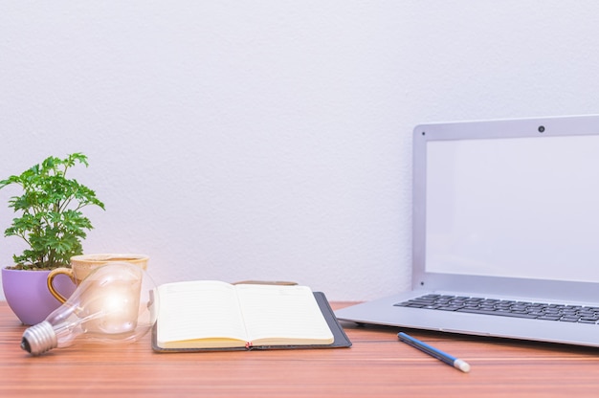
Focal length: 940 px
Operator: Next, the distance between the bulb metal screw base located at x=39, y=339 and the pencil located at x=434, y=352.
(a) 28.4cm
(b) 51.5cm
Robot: a
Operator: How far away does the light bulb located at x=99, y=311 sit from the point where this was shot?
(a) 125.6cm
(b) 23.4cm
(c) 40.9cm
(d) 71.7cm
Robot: d
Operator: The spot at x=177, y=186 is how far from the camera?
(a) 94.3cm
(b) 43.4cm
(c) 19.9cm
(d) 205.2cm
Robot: a
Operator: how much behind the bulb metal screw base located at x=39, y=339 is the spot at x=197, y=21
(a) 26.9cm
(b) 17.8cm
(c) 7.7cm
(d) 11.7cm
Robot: a
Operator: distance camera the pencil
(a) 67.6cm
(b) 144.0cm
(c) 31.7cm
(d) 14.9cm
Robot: a
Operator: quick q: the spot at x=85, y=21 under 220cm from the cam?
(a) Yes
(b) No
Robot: a
